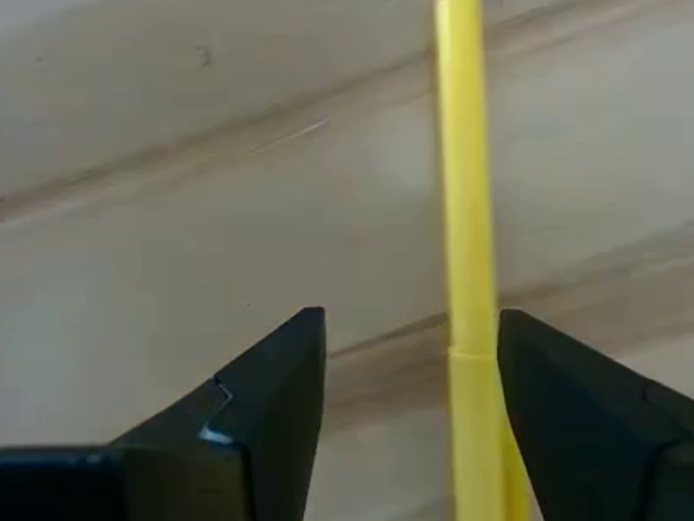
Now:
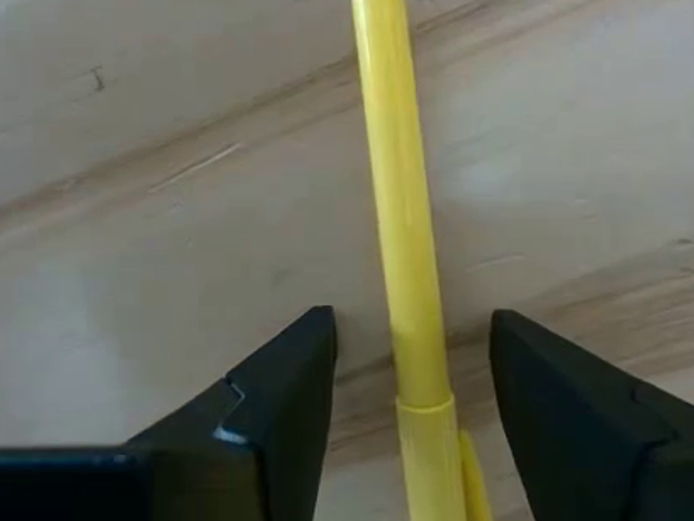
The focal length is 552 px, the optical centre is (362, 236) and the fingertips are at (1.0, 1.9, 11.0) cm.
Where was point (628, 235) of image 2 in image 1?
[648, 216]
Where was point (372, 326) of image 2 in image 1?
[427, 288]
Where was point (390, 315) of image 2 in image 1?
[449, 276]
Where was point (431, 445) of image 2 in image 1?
[479, 391]
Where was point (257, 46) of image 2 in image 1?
[349, 35]
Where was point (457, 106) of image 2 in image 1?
[516, 97]
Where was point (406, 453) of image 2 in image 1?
[455, 398]
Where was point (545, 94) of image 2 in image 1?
[586, 92]
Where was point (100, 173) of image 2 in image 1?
[199, 140]
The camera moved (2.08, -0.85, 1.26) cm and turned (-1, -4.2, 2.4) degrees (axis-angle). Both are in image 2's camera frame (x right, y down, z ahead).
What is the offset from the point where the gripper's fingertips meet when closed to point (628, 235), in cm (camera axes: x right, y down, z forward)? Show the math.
Same point in image 1: (648, 216)
Lens distortion: small
With the camera's turn undone = (648, 216) rotated by (1, 4.2, -2.4) degrees = (700, 192)
Disparity in x = 700 - 628 = 72 px
Pixels from centre = 700 - 362 = 338 px
Depth = (focal length · move right - pixels from centre · move ahead) / disparity = (552 · 2.08 - 338 · 1.26) / 72 = (1148.16 - 425.88) / 72 = 722.28 / 72 = 10.0 cm
Right of the camera = (x - centre x) · depth / focal length = (628 - 362) · 10.0 / 552 = 4.8 cm
Down from the camera = (y - centre y) · depth / focal length = (235 - 236) · 10.0 / 552 = 0.0 cm
From the fingertips = (right, down, depth) - fingertips = (4.8, 0.0, 10.0) - (1.0, 1.9, 11.0) = (3.8, -1.9, -1.0) cm
Is that point where the fingertips would close? no
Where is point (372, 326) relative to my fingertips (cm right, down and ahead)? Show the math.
Same point in image 1: (427, 288)
Lens distortion: small
With the camera's turn undone = (427, 288) rotated by (1, 4.2, -2.4) degrees = (470, 275)
Disparity in x = 470 - 372 = 98 px
Pixels from centre = 470 - 362 = 108 px
Depth = (focal length · move right - pixels from centre · move ahead) / disparity = (552 · 2.08 - 108 · 1.26) / 98 = (1148.16 - 136.08) / 98 = 1012.08 / 98 = 10.3 cm
Right of the camera = (x - centre x) · depth / focal length = (372 - 362) · 10.3 / 552 = 0.2 cm
Down from the camera = (y - centre y) · depth / focal length = (326 - 236) · 10.3 / 552 = 1.7 cm
From the fingertips = (right, down, depth) - fingertips = (0.2, 1.7, 10.3) - (1.0, 1.9, 11.0) = (-0.8, -0.2, -0.7) cm
Is that point where the fingertips would close? yes
